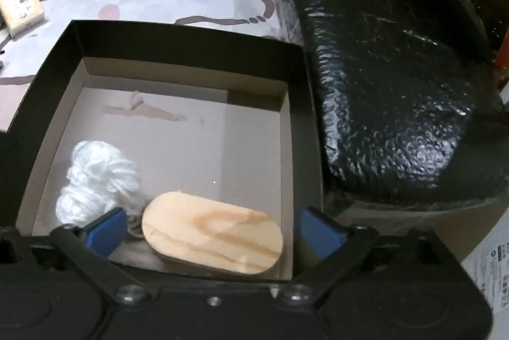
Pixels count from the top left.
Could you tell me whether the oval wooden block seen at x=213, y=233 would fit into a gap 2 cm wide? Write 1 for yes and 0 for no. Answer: 0
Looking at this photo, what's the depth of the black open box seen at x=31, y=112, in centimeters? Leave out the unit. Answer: 17.3
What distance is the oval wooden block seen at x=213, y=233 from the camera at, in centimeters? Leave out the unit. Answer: 17.2
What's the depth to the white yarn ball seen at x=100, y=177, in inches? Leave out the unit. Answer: 6.1
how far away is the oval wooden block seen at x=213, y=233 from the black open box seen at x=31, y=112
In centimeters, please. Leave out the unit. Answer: 15.2
